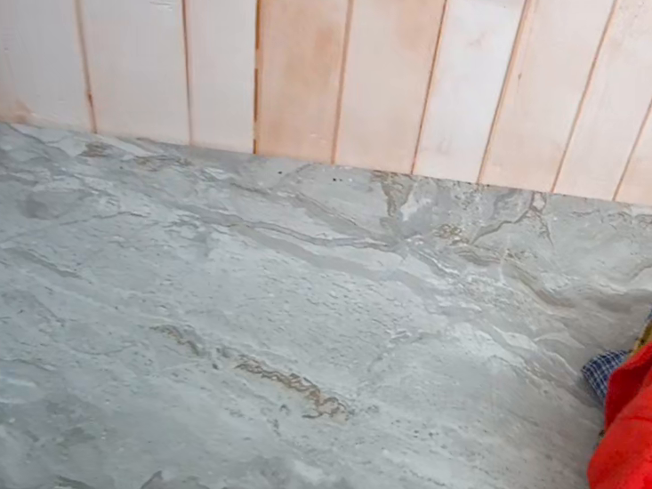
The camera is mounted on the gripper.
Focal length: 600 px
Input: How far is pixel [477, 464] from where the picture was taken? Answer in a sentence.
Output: The estimated depth of pixel [477, 464] from the camera is 12.9 inches.
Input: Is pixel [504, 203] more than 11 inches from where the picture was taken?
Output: yes
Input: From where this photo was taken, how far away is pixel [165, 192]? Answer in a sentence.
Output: The camera is separated from pixel [165, 192] by 18.9 inches.
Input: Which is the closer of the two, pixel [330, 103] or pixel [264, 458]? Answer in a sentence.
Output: Of pixel [330, 103] and pixel [264, 458], the one in front from the camera's view is pixel [264, 458].
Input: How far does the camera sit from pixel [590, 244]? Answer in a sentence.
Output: The estimated depth of pixel [590, 244] from the camera is 18.8 inches.
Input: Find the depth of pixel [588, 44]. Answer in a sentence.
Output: Measured from the camera, pixel [588, 44] is 18.7 inches away.
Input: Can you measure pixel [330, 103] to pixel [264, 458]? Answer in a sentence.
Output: Measured point to point, pixel [330, 103] and pixel [264, 458] are 11.5 inches apart.
